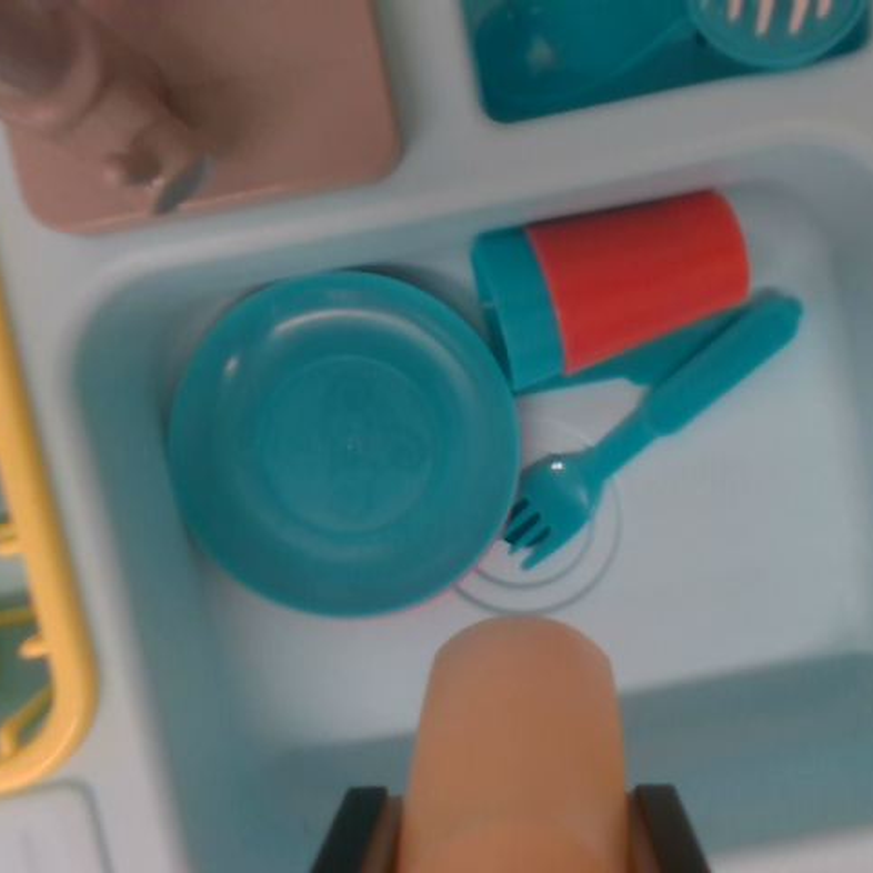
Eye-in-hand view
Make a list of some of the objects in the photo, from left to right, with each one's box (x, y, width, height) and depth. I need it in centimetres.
teal plate: [169, 273, 351, 344], 31.9 cm
red and teal cup: [473, 191, 278, 200], 28.7 cm
teal slotted spatula: [504, 296, 298, 273], 32.6 cm

